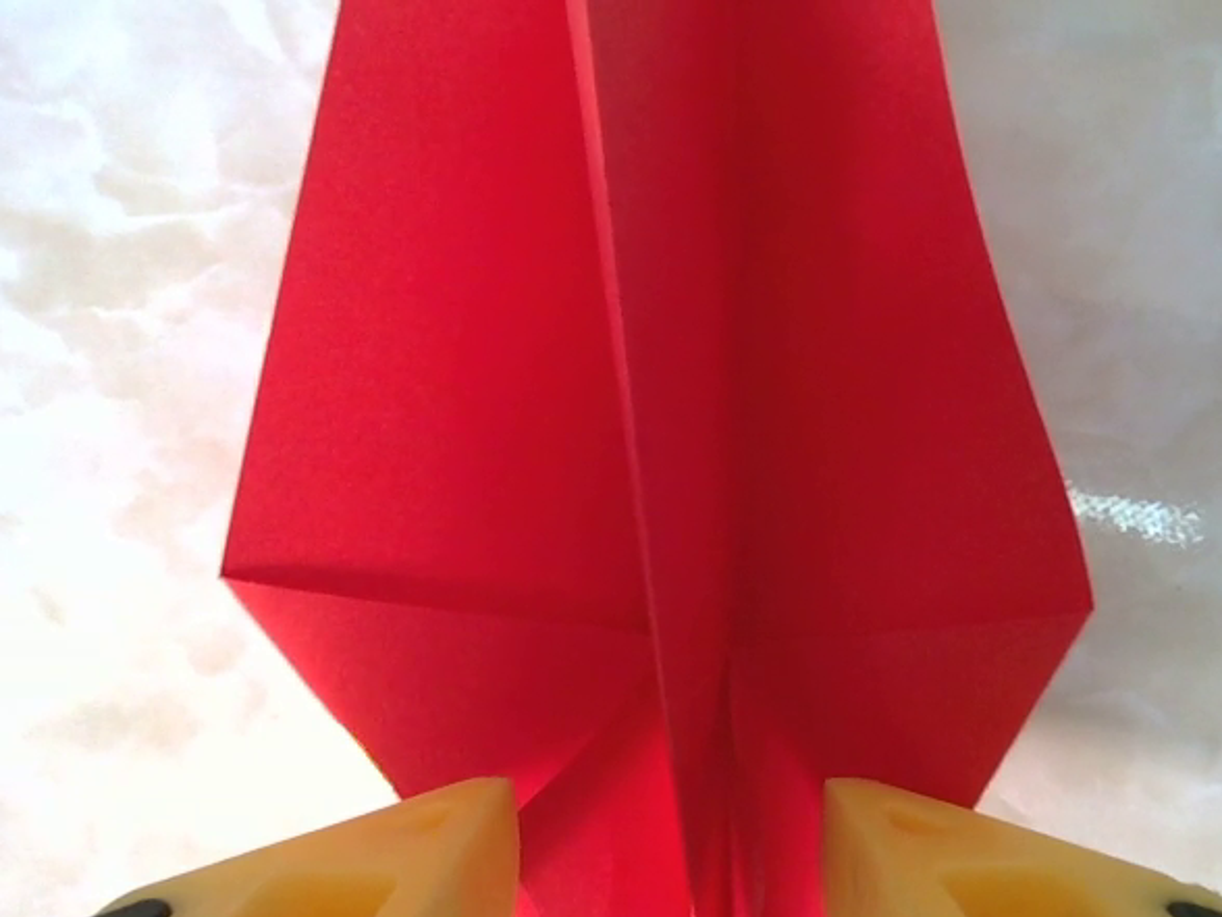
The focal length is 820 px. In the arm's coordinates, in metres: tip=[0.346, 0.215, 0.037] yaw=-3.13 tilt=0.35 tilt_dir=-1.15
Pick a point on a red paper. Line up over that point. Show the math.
Red paper: at (603, 597)
Going straight down, the gripper lands at: (671, 816)
Offset right in the picture: about -0.008 m
Offset up in the picture: about 0.026 m
Picture right, in the arm's axes = (cos(yaw), sin(yaw)) = (cos(-3.13), sin(-3.13)) = (-1.000, -0.012)
Picture up, in the arm's axes = (-sin(yaw), cos(yaw)) = (0.012, -1.000)
Move = offset right * picture right + offset up * picture up = -0.008 * (-1.000, -0.012) + 0.026 * (0.012, -1.000) = (0.008, -0.026) m
Goal = tip + move = (0.346, 0.215) + (0.008, -0.026) = (0.354, 0.189) m
Distance to move = sqrt(0.008^2 + (-0.026)^2) = 0.027 m
Lined up before the move (within 0.02 m)? 0.027 >= 0.02, so no
